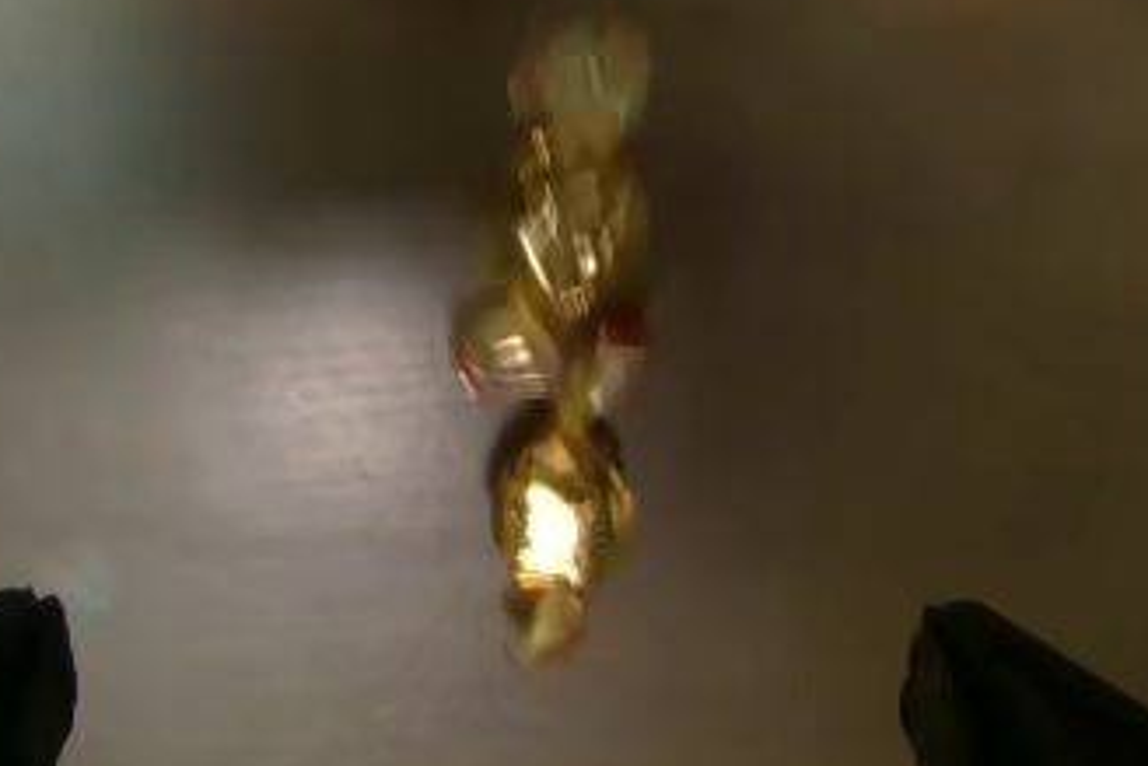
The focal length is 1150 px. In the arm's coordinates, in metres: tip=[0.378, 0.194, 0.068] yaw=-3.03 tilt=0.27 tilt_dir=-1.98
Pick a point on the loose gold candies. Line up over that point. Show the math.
Loose gold candies: at (561, 365)
Spot straight below the gripper: (437, 305)
Gap right in the image ~ 0.018 m
Gap up in the image ~ -0.007 m
Image right, in the arm's axes = (cos(yaw), sin(yaw)) = (cos(-3.03), sin(-3.03)) = (-0.994, -0.111)
Image up, in the arm's axes = (-sin(yaw), cos(yaw)) = (0.111, -0.994)
Move = gap right * image right + gap up * image up = 0.018 * (-0.994, -0.111) + (-0.007) * (0.111, -0.994) = (-0.019, 0.005) m
Target = tip + move = (0.378, 0.194) + (-0.019, 0.005) = (0.359, 0.199) m
Length of the move = sqrt((-0.019)**2 + 0.005**2) = 0.01965 m
Lined up already (within 0.02 m)? 0.01965 < 0.02, so yes
